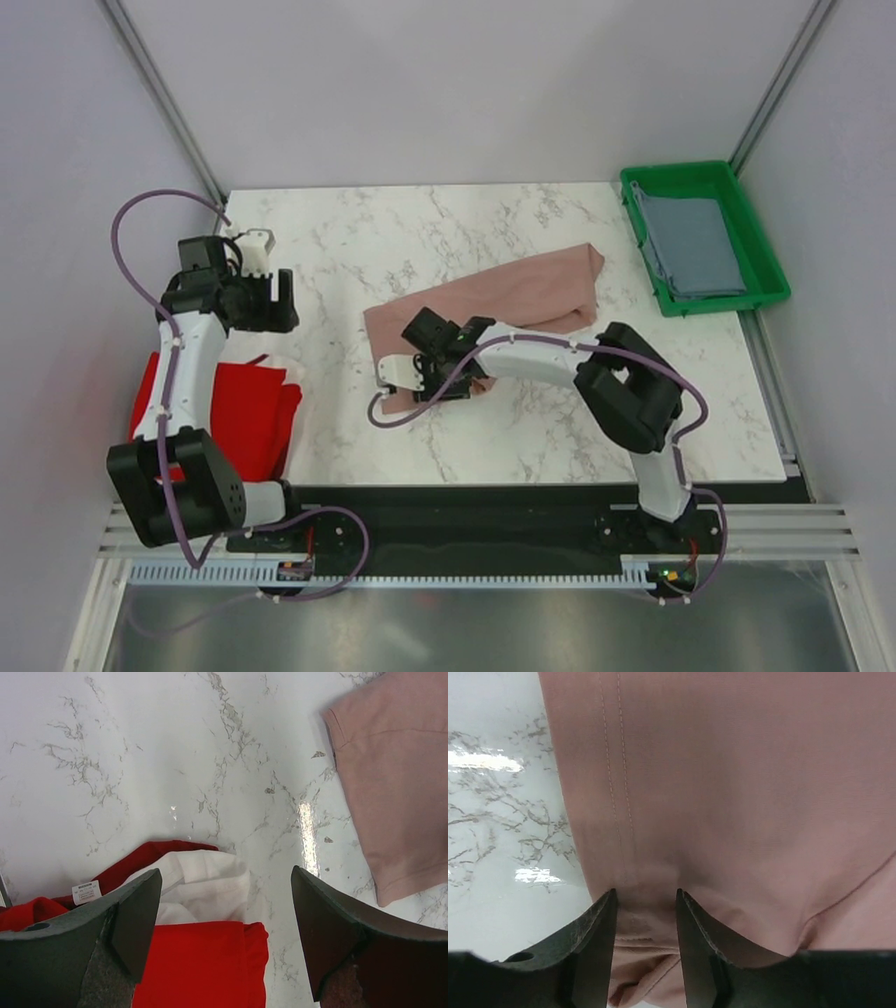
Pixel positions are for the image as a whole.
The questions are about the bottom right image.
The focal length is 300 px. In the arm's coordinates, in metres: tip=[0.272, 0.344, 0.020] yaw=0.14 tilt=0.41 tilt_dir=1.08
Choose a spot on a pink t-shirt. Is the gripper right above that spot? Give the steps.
Pink t-shirt: pixel (735, 787)
Going straight down, the gripper lands at: (643, 897)
Error right in the picture: about 0.041 m
Error up in the picture: about 0.054 m
Picture right, in the arm's axes = (cos(yaw), sin(yaw)) = (cos(0.14), sin(0.14)) = (0.990, 0.140)
Picture up, in the arm's axes = (-sin(yaw), cos(yaw)) = (-0.140, 0.990)
Move = error right * picture right + error up * picture up = 0.041 * (0.990, 0.140) + 0.054 * (-0.140, 0.990) = (0.033, 0.059) m
New position = tip + move = (0.272, 0.344) + (0.033, 0.059) = (0.305, 0.403) m
Length of the move = sqrt(0.033^2 + 0.059^2) = 0.068 m
Lined up (within 0.02 m)? 0.068 >= 0.02, so no
